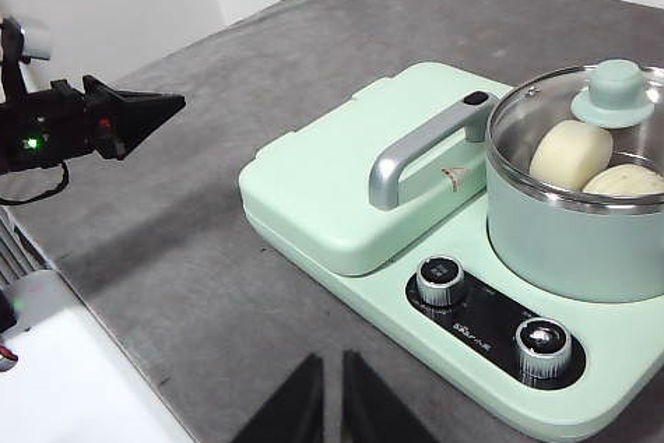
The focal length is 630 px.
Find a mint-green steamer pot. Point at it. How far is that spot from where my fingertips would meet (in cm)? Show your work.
Where the fingertips would meet: pixel (335, 374), depth ≈ 12.3 cm
Mint-green steamer pot: pixel (587, 246), depth ≈ 39.6 cm
Forward = object depth - fingertip depth = 39.6 - 12.3 = 27.3 cm
Right of the fingertips ≈ 16.0 cm
Down from the fingertips ≈ -1.5 cm
Total distance = √(forward² + right² + down²) = √(27.3² + 16.0² + (-1.5)²) = 31.7 cm
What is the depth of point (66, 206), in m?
0.722
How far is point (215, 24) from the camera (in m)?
1.730
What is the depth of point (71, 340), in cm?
56.1
